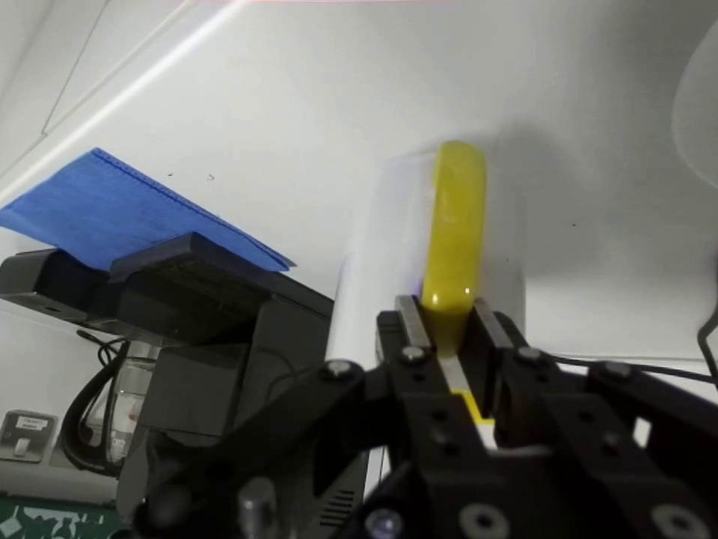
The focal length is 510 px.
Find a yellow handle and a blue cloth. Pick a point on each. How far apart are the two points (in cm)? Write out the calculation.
Yellow handle: at (456, 224), depth ≈ 16.0 cm
Blue cloth: at (132, 206), depth ≈ 41.8 cm
Difference in the image plane ≈ 21.0 cm
Depth difference = 41.8 − 16.0 = 25.8 cm
Total distance = √(difference in the image plane² + depth difference²) = √(21.0² + 25.8²) = 33.3 cm
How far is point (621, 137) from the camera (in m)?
0.250
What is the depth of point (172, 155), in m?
0.339
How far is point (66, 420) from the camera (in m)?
0.852
